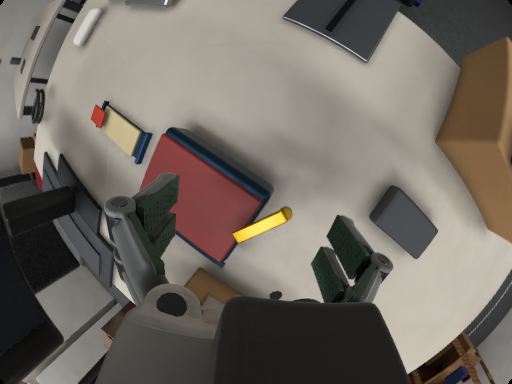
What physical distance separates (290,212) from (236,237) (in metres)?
0.06

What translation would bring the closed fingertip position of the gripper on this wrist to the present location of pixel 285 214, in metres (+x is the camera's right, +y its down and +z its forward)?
(0.031, -0.003, 0.051)

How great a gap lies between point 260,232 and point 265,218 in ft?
0.05

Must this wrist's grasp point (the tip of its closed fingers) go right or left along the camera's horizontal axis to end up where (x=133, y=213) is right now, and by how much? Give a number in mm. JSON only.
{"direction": "left", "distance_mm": 51}

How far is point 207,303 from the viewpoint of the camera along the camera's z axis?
0.24 meters

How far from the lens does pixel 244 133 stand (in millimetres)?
249

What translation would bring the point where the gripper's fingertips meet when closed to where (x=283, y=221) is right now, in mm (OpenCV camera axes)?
(29, 4, 50)

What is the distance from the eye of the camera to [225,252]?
223mm

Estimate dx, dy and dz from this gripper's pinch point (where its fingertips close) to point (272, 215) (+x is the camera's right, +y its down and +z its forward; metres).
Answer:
(0.018, -0.002, 0.051)

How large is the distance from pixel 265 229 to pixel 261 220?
0.40 inches

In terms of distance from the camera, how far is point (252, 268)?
290mm

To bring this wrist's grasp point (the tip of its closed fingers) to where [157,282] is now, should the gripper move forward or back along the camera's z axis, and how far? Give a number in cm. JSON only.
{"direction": "back", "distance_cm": 8.3}

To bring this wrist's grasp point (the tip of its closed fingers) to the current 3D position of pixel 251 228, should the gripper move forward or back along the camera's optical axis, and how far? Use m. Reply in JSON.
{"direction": "forward", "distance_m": 0.058}

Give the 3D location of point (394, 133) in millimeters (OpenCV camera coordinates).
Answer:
(191, -81, 207)

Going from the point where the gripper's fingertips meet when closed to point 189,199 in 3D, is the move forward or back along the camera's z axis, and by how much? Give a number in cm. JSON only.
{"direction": "forward", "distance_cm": 8.4}

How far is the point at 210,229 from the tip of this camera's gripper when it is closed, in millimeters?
103

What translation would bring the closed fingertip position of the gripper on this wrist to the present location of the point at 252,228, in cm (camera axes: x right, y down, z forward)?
(-0.2, 1.2, 5.7)

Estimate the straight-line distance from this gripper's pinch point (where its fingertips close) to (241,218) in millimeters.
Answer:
78

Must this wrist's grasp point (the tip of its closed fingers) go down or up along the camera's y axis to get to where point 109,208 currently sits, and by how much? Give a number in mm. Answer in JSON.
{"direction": "up", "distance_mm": 18}

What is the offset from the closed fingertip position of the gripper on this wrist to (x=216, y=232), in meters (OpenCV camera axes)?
(-0.045, 0.023, 0.086)
